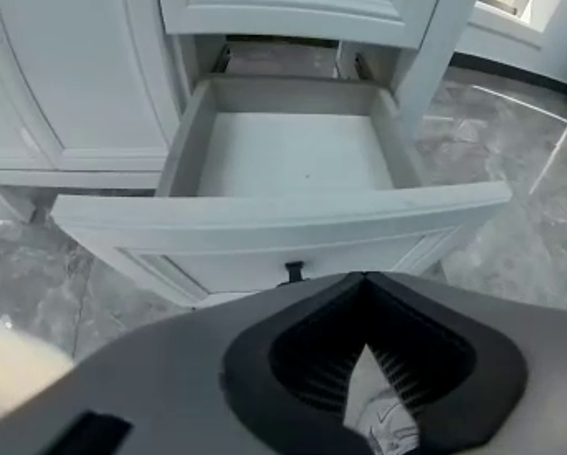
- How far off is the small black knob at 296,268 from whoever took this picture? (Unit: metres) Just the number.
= 0.223
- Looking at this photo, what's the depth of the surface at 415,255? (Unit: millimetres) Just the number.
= 231
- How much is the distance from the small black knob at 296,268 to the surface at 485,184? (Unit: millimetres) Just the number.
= 166
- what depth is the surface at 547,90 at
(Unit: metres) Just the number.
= 1.001
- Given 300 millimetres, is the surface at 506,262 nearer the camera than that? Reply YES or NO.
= NO
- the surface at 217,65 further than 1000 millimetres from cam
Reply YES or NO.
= NO
